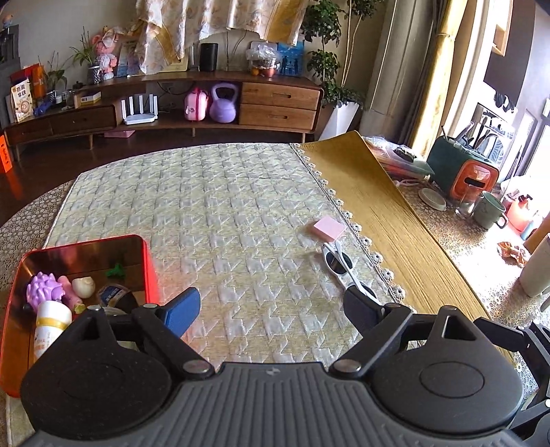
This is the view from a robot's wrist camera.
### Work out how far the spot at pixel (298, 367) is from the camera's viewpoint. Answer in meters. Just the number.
0.060

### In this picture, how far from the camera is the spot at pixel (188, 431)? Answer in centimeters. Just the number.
3.8

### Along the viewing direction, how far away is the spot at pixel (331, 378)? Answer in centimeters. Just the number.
5.5

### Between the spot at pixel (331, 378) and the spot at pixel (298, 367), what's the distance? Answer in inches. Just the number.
0.4

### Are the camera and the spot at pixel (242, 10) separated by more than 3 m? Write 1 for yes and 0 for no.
0

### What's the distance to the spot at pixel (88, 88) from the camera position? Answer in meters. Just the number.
1.193

